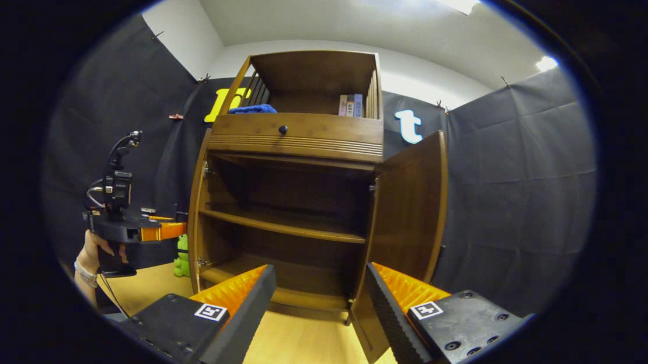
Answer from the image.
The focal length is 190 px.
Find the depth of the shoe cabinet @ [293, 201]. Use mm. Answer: 831 millimeters from the camera.
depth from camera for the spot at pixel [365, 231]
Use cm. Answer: That's 51.5 centimeters.
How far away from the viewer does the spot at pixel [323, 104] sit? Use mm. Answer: 971 millimeters from the camera.
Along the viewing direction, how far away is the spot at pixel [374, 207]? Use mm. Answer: 470 millimeters.
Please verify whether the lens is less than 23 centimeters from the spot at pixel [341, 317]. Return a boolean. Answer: False
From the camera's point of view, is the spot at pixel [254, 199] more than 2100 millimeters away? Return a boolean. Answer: False
